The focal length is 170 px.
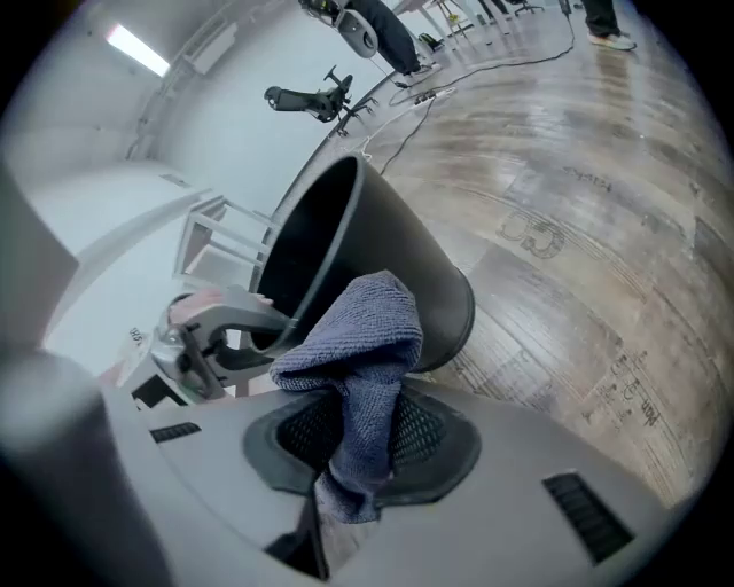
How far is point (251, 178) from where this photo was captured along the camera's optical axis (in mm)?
2532

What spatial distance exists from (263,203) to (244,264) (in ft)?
6.059

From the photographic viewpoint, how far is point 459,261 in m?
0.294

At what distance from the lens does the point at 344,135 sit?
164.1 centimetres

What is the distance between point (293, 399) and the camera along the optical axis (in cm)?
6.9

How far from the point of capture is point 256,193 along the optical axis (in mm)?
2742

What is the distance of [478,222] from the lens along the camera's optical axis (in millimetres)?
285

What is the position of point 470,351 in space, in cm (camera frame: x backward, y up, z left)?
(-23.3, -9.1, -16.2)

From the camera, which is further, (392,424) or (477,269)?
(477,269)

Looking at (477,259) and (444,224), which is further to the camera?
(444,224)

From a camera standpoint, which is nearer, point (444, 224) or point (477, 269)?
point (477, 269)

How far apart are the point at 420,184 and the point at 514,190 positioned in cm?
26.1

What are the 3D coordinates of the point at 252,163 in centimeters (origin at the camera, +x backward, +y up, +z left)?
(-237.5, 231.2, 201.0)

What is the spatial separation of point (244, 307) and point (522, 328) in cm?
34.2

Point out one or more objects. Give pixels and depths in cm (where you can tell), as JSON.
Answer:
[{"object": "bin", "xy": [389, 251]}, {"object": "blue-grey cloth", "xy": [368, 343], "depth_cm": 6.9}]

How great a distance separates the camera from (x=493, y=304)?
230 mm

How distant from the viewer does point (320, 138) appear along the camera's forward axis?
8.469 feet

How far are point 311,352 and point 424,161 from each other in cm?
62.7
